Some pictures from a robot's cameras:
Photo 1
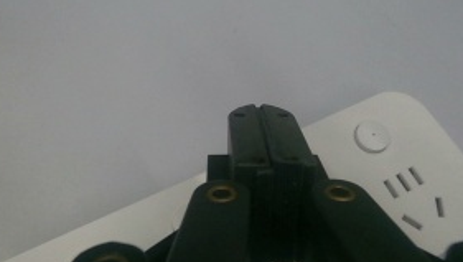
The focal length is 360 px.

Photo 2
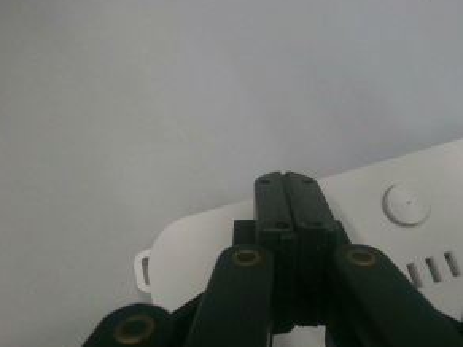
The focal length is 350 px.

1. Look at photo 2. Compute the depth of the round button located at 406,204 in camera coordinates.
11.0 centimetres.
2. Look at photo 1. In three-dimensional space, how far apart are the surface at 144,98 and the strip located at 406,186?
13.1 centimetres.
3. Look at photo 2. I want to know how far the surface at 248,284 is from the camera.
6.1 centimetres.
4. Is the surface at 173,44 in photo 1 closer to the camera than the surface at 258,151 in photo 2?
No.
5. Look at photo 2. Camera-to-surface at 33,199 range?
15.7 centimetres.
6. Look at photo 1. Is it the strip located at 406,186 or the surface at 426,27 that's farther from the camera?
The surface at 426,27.
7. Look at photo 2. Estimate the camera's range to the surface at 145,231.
14.8 centimetres.
